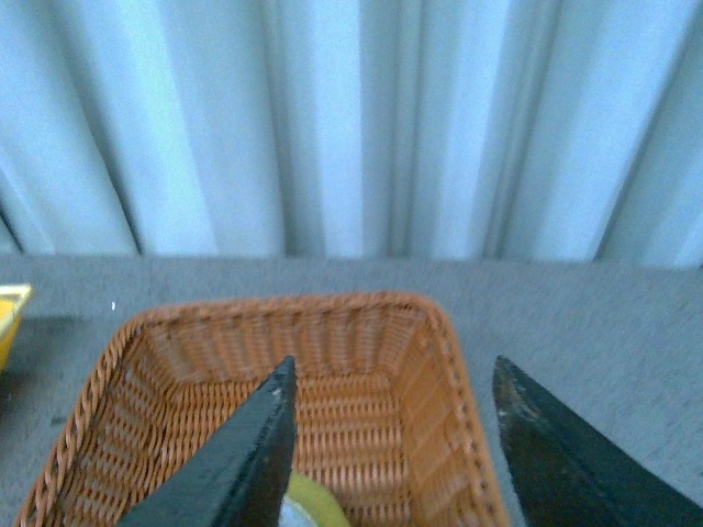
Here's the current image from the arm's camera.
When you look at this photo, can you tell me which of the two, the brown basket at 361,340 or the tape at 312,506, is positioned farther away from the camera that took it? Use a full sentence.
Between the brown basket at 361,340 and the tape at 312,506, the more distant from the lens is the brown basket.

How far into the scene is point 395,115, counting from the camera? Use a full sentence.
Point 395,115 appears at a camera distance of 42.0 cm.

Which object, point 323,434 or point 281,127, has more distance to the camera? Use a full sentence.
Comparing point 323,434 with point 281,127, the object at greater depth is point 281,127.

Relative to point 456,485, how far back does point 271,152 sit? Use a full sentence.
How much farther point 271,152 is than point 456,485 from the camera: 19.9 cm.

